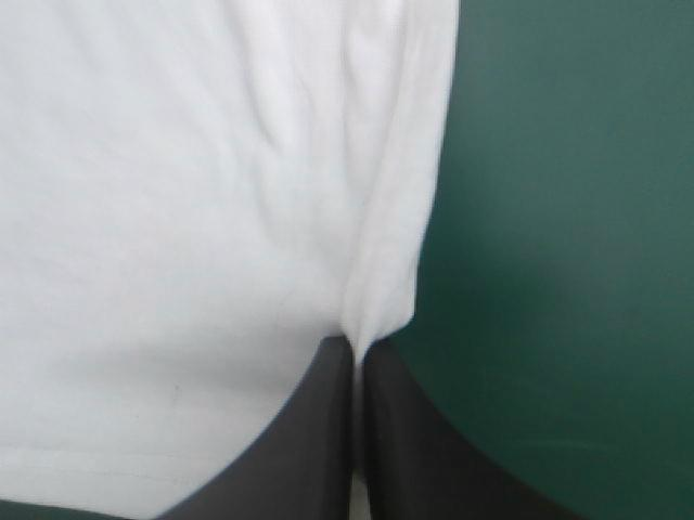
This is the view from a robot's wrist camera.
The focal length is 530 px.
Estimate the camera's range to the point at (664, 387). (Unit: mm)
Roughly 192 mm from the viewpoint.
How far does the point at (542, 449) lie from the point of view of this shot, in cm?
19.8 cm or so.
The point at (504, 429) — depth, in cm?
Estimated at 20.1 cm.
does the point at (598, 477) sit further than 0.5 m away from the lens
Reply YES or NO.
NO
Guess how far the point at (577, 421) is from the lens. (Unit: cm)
Around 19.6 cm.
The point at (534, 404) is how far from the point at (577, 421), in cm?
About 1.6 cm apart.
